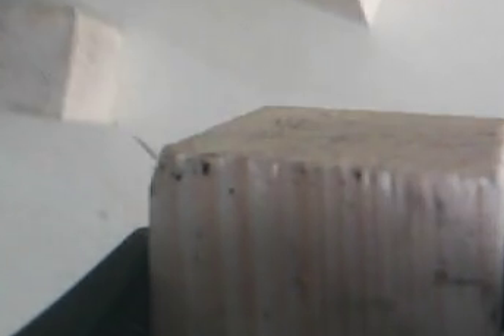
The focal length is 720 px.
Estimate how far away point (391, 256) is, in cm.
9.6
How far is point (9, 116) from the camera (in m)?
0.310
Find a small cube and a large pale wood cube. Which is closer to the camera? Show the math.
Small cube: at (43, 60), depth ≈ 26.7 cm
Large pale wood cube: at (328, 241), depth ≈ 9.8 cm
Comparison: 9.8 < 26.7
Closer to the camera: large pale wood cube
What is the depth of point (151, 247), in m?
0.103
